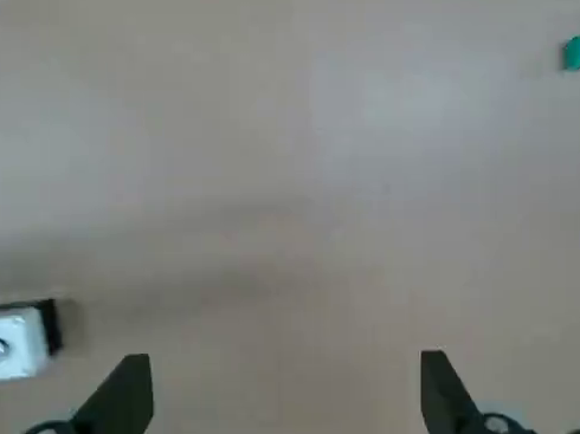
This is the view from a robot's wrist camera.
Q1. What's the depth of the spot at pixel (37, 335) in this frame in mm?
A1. 561

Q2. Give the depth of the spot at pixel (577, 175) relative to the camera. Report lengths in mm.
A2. 538

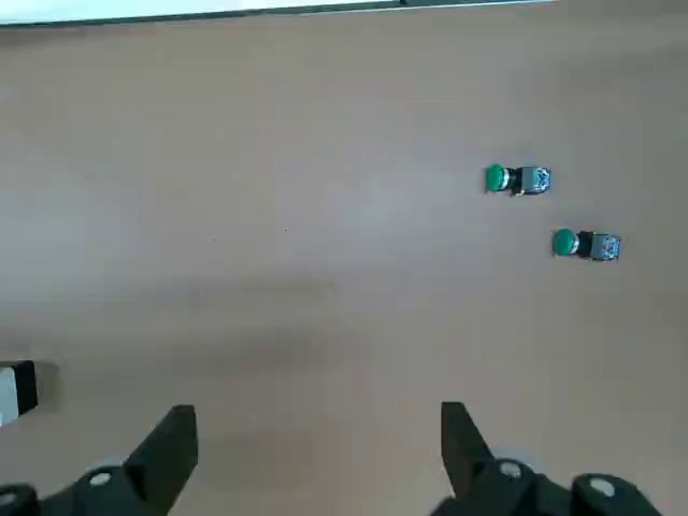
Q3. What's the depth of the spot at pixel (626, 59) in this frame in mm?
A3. 576

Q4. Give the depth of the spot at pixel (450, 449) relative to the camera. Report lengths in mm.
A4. 124

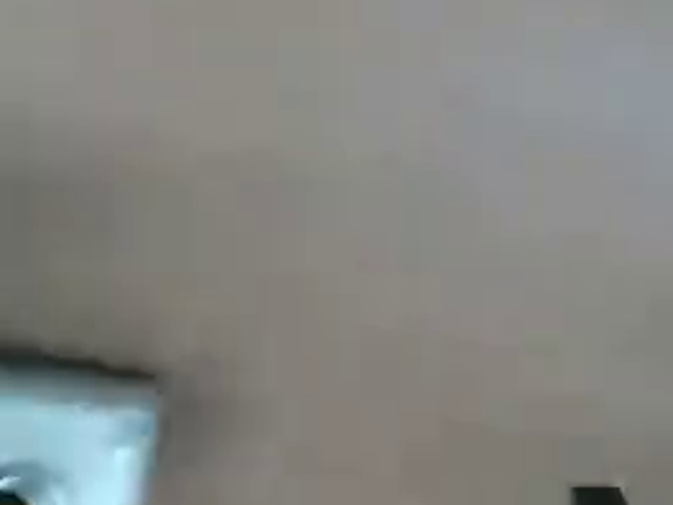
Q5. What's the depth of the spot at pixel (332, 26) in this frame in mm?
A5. 385

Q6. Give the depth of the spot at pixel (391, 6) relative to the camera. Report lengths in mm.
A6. 386

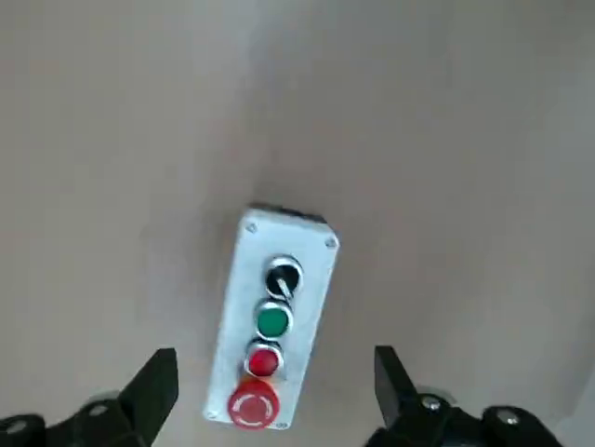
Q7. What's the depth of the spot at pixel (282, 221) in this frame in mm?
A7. 255

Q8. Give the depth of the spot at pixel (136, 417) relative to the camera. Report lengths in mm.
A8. 107

